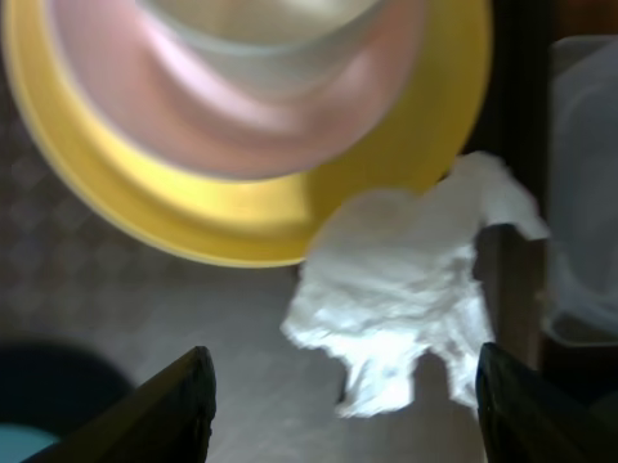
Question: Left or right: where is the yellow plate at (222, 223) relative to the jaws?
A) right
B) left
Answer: B

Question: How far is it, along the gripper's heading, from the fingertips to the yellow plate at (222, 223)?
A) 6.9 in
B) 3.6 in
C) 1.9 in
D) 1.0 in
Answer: B

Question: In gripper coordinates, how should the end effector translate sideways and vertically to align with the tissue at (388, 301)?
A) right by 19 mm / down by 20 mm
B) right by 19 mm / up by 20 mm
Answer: A

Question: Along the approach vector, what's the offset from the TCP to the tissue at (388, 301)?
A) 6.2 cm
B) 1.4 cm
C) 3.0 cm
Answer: A

